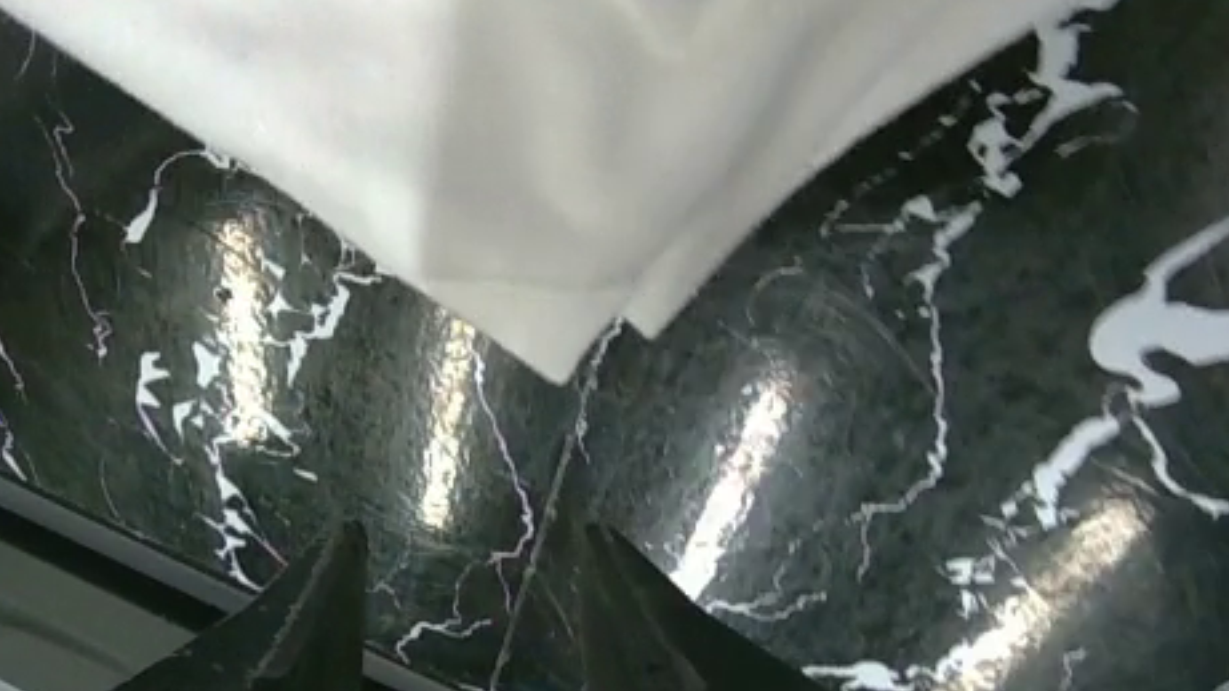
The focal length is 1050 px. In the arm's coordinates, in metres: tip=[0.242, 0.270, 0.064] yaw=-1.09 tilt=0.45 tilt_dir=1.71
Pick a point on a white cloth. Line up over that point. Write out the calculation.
White cloth: pixel (539, 22)
Where the gripper would land: (601, 334)
Error right in the image ~ 0.000 m
Error up in the image ~ 0.068 m
Image right, in the arm's axes = (cos(yaw), sin(yaw)) = (cos(-1.09), sin(-1.09)) = (0.462, -0.887)
Image up, in the arm's axes = (-sin(yaw), cos(yaw)) = (0.887, 0.462)
Move = error right * image right + error up * image up = 0.000 * (0.462, -0.887) + 0.068 * (0.887, 0.462) = (0.060, 0.031) m
New position = tip + move = (0.242, 0.270) + (0.060, 0.031) = (0.302, 0.301) m
Length of the move = sqrt(0.060**2 + 0.031**2) = 0.068 m
Already lined up (within 0.02 m)? 0.068 >= 0.02, so no
